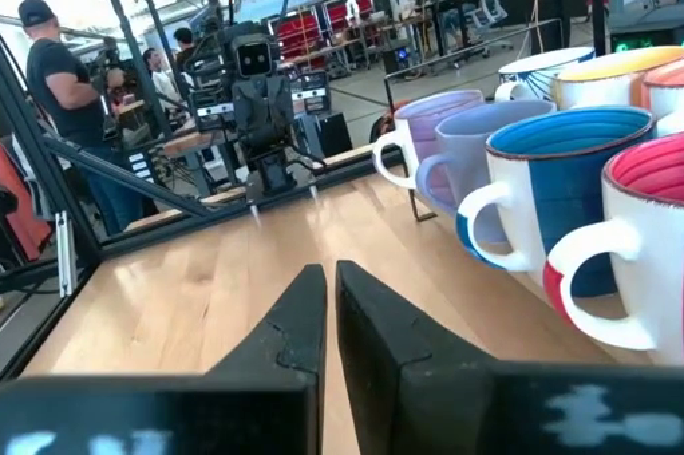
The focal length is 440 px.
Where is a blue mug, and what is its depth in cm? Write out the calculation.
Location: (569, 138)
Endpoints: (495, 265), (586, 109)
Apparent span = √((586 − 495)² + (265 − 109)²) = 181 px
True span ≈ 12.0 cm
Depth = focal length × true span / apparent span = 440 × 12.0 / 181 = 29.2 cm
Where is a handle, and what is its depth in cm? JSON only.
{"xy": [611, 236], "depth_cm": 17.8}
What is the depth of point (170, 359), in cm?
43.6
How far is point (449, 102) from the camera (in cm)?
44.7
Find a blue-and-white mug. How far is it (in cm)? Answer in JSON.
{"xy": [528, 75], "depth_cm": 42.2}
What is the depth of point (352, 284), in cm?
9.3
